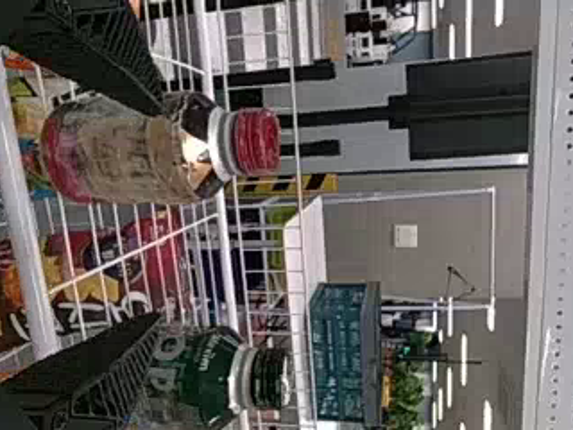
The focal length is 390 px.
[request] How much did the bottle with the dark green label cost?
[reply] I can't tell what it cost from the photo.
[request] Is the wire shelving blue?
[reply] No, the wire shelving is white.
[request] Find which of the surface at (178, 291) and the surface at (466, 257) lies farther from the camera.
[reply] the surface at (466, 257)
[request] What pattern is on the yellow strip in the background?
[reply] It has black and yellow diagonal stripes.
[request] how far away is the red-capped bottle located at (149, 147) from the camera in this shot
[reply] 20.8cm
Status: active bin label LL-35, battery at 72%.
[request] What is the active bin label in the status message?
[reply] The active bin label is LL-35.
